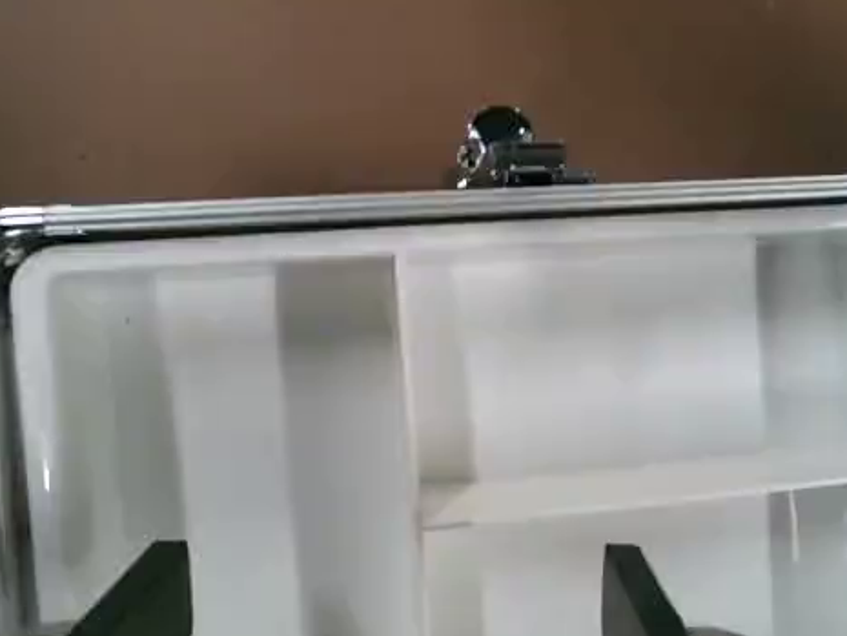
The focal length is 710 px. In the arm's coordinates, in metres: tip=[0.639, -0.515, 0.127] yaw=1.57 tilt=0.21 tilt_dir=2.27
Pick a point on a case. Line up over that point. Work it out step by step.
Case: at (396, 409)
Where the gripper would land: (386, 502)
Error right in the picture ≈ 0.003 m
Error up in the picture ≈ 0.027 m
Picture right, in the arm's axes = (cos(yaw), sin(yaw)) = (cos(1.57), sin(1.57)) = (0.001, 1.000)
Picture up, in the arm's axes = (-sin(yaw), cos(yaw)) = (-1.000, 0.001)
Move = error right × picture right + error up × picture up = 0.003 × (0.001, 1.000) + 0.027 × (-1.000, 0.001) = (-0.027, 0.003) m
New position = tip + move = (0.639, -0.515) + (-0.027, 0.003) = (0.612, -0.512) m
Distance to move = √((-0.027)² + 0.003²) = 0.027 m
Lined up before the move (within 0.02 m)? 0.027 ≥ 0.02, so no
